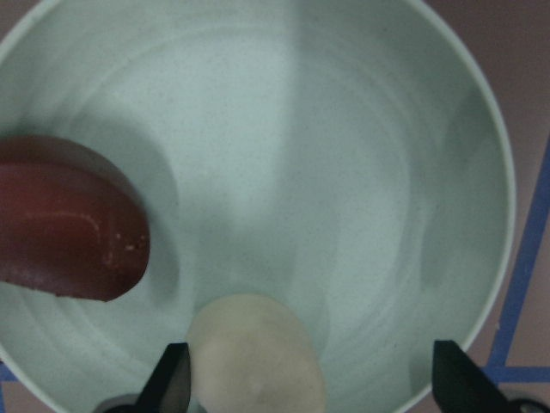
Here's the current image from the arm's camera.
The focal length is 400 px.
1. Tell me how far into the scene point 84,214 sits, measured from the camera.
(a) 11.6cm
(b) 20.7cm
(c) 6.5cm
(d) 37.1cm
(a) 11.6cm
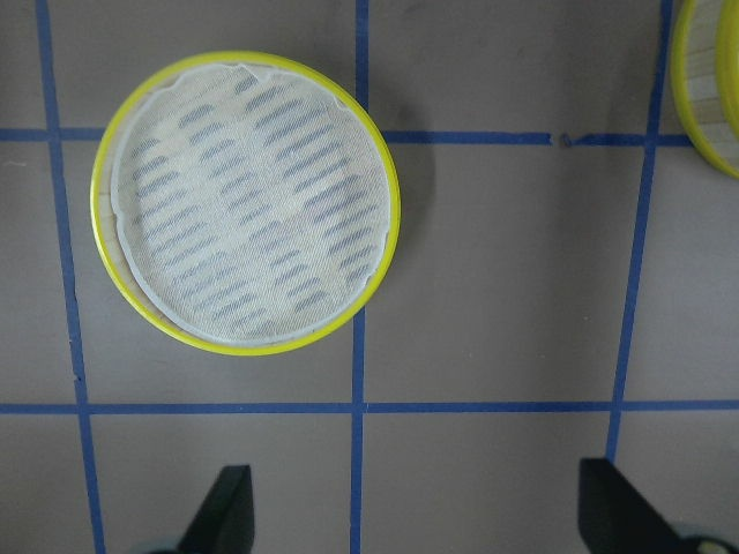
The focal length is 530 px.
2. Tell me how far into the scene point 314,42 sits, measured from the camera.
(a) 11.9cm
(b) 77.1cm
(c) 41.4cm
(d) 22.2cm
(c) 41.4cm
